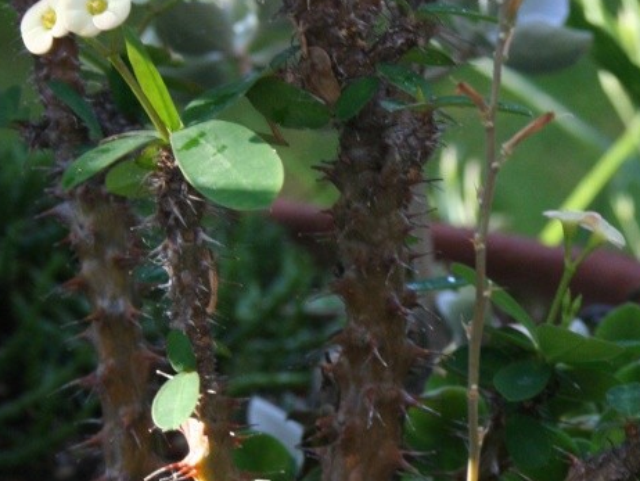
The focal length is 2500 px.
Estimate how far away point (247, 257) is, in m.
1.137
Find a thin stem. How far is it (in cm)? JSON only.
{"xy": [481, 286], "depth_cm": 68.7}
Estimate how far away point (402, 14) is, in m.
0.762
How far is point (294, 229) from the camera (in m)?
1.163
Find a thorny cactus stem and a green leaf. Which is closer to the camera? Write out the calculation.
Thorny cactus stem: pixel (93, 247), depth ≈ 79.5 cm
Green leaf: pixel (229, 164), depth ≈ 66.9 cm
Compare the depths: 66.9 < 79.5
Answer: green leaf
